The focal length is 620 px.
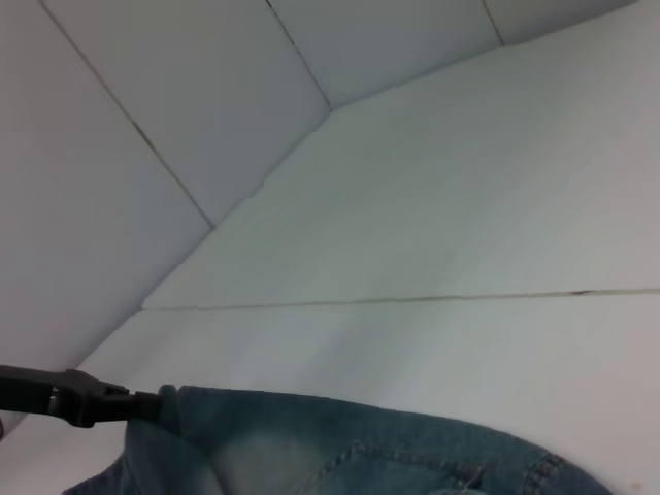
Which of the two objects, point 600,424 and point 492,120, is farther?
point 492,120

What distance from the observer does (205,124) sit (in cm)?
102.8

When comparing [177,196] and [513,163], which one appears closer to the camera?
[513,163]

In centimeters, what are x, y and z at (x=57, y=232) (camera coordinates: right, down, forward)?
(-38.5, -2.2, 87.1)

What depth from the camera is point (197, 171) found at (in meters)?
1.017

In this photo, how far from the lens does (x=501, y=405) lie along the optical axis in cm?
41.1

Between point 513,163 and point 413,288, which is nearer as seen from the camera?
point 413,288

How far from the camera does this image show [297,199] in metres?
0.959

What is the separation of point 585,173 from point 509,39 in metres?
0.455

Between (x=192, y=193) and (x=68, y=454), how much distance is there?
0.451 meters

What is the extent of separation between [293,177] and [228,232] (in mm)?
145

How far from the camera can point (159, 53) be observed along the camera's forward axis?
97.1 cm

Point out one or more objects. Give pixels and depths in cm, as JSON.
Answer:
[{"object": "denim", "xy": [340, 454], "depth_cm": 45.0}]

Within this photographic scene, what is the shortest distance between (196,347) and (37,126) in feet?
1.269

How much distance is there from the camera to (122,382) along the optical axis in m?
0.774

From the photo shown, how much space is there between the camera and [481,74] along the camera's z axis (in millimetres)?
943

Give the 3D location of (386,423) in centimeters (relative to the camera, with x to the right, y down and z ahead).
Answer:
(3.6, 12.6, 44.9)

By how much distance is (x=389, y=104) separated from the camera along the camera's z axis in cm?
108.1
